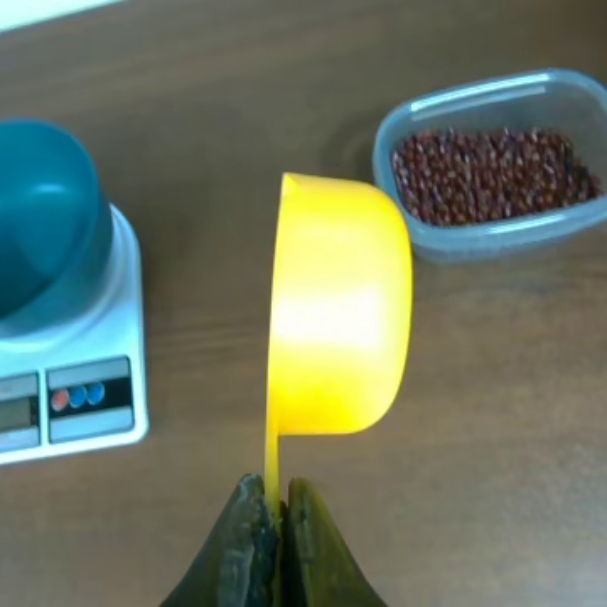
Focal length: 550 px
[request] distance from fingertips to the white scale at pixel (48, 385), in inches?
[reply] 14.3
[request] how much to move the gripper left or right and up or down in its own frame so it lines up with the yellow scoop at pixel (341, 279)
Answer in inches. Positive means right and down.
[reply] 0.4, -1.3
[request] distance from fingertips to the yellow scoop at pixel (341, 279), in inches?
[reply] 1.6
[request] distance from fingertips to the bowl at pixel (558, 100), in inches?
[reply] 15.3
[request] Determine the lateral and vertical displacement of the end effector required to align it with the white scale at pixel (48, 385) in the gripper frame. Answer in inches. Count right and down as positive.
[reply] -7.0, 6.2
